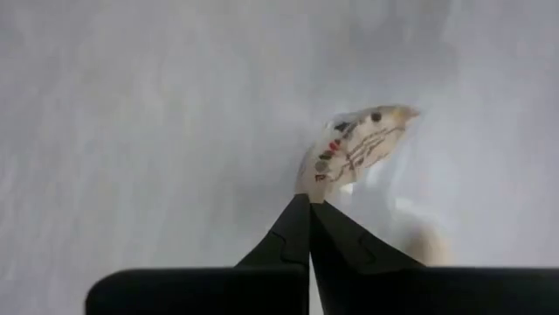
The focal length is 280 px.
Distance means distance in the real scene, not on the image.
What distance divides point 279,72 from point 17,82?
20.2cm

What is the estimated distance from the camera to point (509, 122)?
0.619 feet

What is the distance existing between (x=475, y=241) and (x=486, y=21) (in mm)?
150

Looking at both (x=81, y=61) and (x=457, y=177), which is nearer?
(x=457, y=177)

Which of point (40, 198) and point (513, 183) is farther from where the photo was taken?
point (40, 198)

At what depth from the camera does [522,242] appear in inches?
7.20

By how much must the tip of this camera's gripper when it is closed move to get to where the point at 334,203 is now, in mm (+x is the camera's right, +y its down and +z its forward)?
(26, 12, 84)

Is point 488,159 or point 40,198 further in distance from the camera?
point 40,198

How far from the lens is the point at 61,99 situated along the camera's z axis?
21.3 centimetres

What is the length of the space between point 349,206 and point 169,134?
13.8 centimetres

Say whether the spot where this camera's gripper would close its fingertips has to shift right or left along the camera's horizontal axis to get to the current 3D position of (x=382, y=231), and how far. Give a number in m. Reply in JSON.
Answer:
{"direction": "right", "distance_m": 0.058}

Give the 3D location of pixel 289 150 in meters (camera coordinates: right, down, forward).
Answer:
(0.006, -0.006, 0.198)

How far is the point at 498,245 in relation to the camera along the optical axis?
184mm

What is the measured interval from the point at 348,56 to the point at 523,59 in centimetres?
11.7

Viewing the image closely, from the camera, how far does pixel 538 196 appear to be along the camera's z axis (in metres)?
0.184

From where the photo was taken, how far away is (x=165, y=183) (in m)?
0.203

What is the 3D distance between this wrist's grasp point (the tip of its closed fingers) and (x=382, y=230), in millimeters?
104

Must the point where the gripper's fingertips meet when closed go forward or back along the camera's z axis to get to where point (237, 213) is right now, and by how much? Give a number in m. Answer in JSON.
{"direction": "forward", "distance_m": 0.089}

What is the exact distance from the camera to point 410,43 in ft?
0.648

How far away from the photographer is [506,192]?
0.186 meters

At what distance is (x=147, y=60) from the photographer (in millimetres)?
210

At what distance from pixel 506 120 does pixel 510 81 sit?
1.05 inches

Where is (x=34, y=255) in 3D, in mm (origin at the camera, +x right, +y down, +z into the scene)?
(-180, 71, 206)

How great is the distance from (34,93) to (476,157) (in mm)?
325

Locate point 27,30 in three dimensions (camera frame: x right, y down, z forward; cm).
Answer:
(-19.7, -10.0, 21.9)
